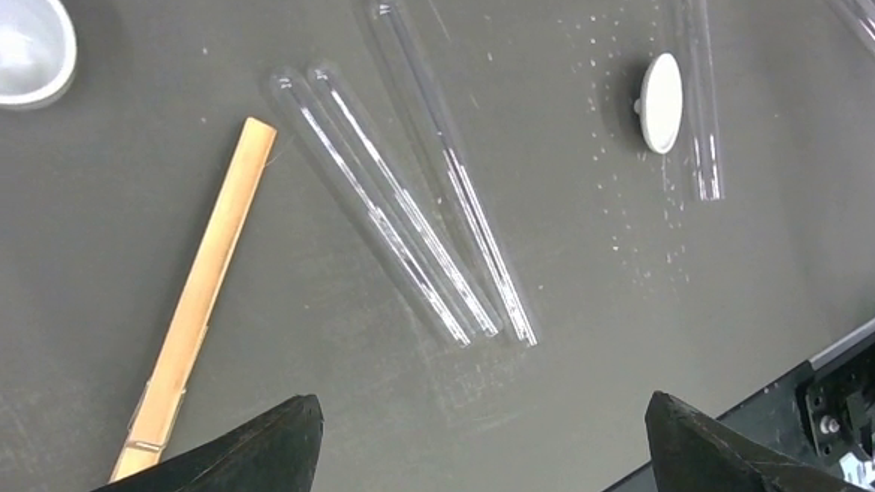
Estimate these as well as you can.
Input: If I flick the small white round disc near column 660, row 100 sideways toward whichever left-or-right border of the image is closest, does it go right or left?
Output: right
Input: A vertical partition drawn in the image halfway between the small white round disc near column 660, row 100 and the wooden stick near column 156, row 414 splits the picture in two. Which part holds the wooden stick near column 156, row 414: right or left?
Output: left
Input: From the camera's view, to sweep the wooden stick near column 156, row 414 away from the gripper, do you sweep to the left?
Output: yes
